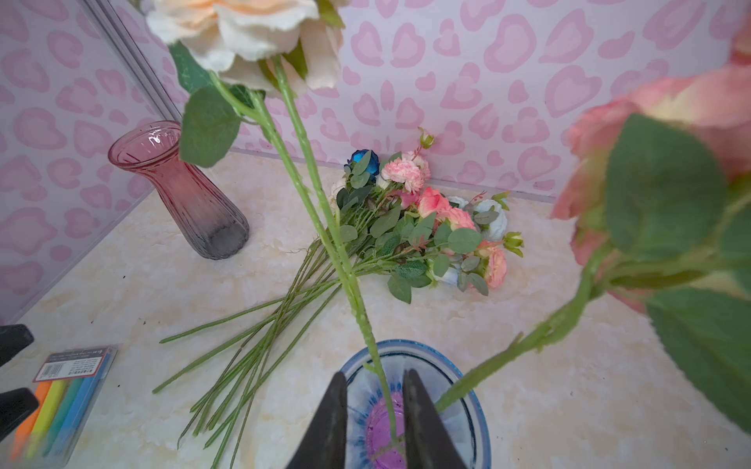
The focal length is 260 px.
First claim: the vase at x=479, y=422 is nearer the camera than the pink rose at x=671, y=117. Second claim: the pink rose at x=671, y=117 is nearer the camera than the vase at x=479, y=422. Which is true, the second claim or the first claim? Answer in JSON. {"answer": "the second claim"}
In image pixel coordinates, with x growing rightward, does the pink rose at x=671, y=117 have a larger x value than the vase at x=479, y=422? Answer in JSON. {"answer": "yes"}
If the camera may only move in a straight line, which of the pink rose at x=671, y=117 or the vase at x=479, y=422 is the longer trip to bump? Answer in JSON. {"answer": "the vase"}
